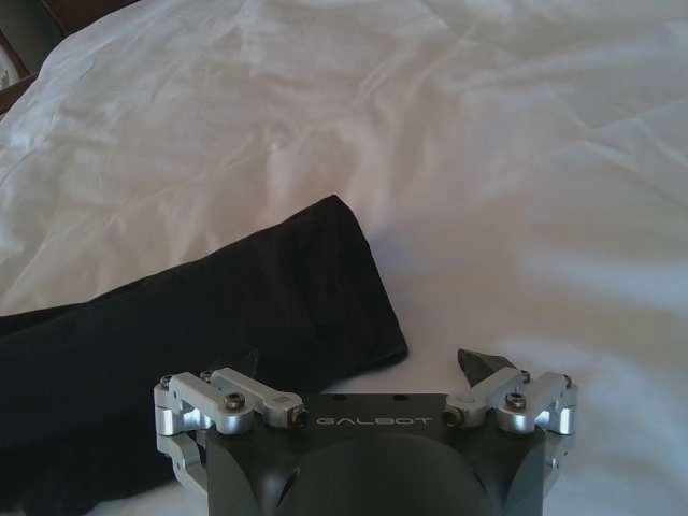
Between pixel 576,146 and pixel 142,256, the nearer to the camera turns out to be pixel 576,146.
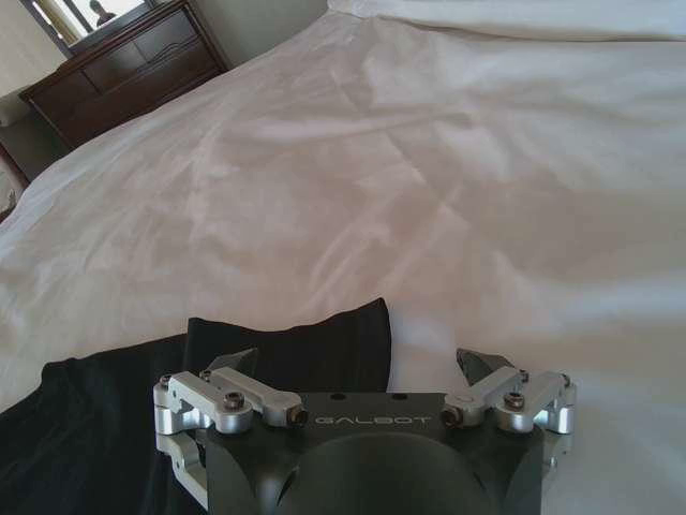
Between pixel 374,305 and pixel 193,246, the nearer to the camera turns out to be pixel 374,305.
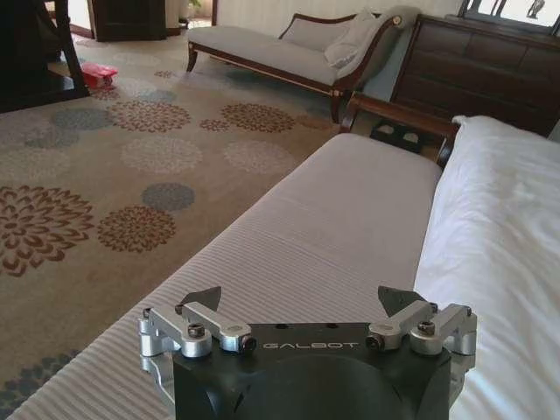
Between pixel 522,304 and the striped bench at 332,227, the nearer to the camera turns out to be pixel 522,304.
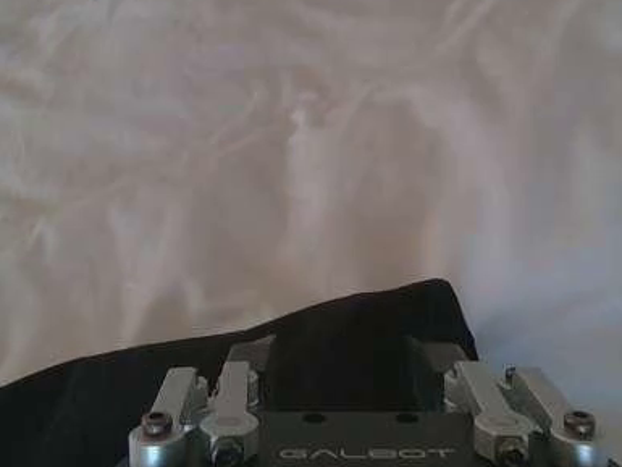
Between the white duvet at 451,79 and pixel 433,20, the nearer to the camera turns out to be the white duvet at 451,79.
